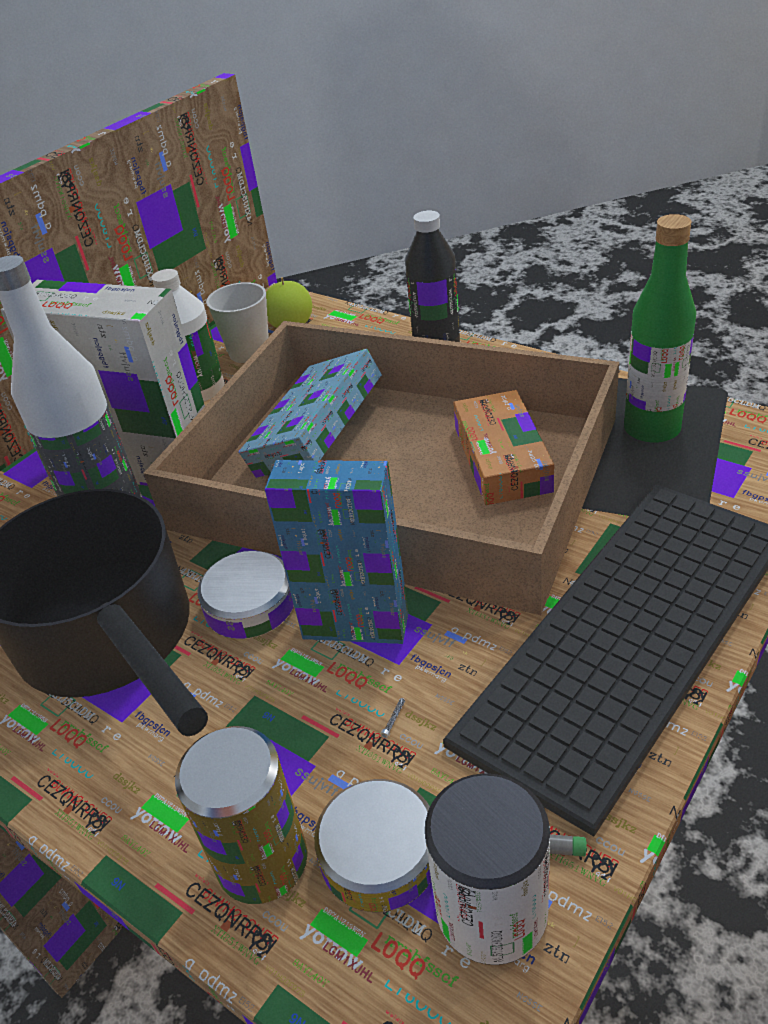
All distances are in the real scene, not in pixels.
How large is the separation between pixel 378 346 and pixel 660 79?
9.141 feet

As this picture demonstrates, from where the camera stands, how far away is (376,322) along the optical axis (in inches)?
47.76

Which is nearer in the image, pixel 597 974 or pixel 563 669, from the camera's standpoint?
pixel 597 974

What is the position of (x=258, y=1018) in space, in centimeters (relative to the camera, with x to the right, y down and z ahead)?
(-7.9, 31.9, 57.1)

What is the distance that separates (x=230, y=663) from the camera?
0.793 meters

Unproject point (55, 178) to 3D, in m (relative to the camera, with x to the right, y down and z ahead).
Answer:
(-0.361, -0.366, 0.994)

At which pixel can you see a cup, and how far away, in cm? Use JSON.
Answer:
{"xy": [240, 323], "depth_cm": 112.4}

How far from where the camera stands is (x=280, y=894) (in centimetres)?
62.3

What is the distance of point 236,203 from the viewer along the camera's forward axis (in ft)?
4.029

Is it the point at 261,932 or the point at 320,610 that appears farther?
the point at 320,610

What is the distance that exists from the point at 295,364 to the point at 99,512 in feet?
1.158

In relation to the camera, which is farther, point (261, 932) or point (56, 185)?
point (56, 185)

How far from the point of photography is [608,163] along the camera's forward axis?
3405mm

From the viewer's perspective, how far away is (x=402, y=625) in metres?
0.783

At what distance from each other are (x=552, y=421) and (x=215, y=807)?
604 mm

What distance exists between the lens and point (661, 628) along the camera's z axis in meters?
0.749

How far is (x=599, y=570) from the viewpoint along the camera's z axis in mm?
805

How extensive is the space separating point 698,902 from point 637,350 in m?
1.009

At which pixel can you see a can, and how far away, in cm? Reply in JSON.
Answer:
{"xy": [245, 595], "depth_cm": 80.5}
